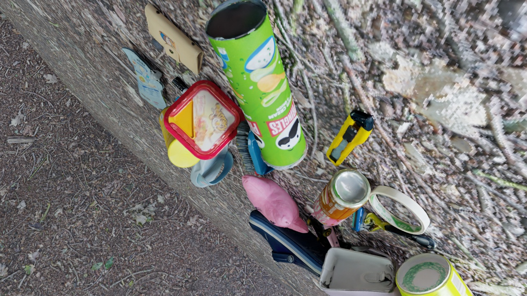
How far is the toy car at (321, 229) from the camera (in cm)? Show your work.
Edge pixels: (311, 213), (333, 247)
Actual span parallel to the image plane ≈ 8.5 cm
Span in the image = √((333 − 311)² + (247 − 213)²) = 40 px
Focal length ≈ 380 px
Distance from the camera = focal length × actual span / span in the image = 380 × 8.5 / 40 = 80.8 cm
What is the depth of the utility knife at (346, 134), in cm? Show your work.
Edge pixels: (366, 113), (334, 165)
Actual span parallel to the image plane ≈ 7.7 cm
Span in the image = √((366 − 334)² + (165 − 113)²) = 61 px
Distance from the camera = focal length × actual span / span in the image = 380 × 7.7 / 61 = 48.0 cm
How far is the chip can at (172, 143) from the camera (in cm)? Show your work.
Edge pixels: (161, 111), (192, 166)
Actual span parallel to the image plane ≈ 14.3 cm
Span in the image = √((192 − 161)² + (166 − 111)²) = 63 px
Distance from the camera = focal length × actual span / span in the image = 380 × 14.3 / 63 = 86.3 cm
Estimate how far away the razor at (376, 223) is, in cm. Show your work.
Edge pixels: (353, 213), (434, 248)
Actual span parallel to the image plane ≈ 13.3 cm
Span in the image = √((434 − 353)² + (248 − 213)²) = 88 px
Distance from the camera = focal length × actual span / span in the image = 380 × 13.3 / 88 = 57.4 cm
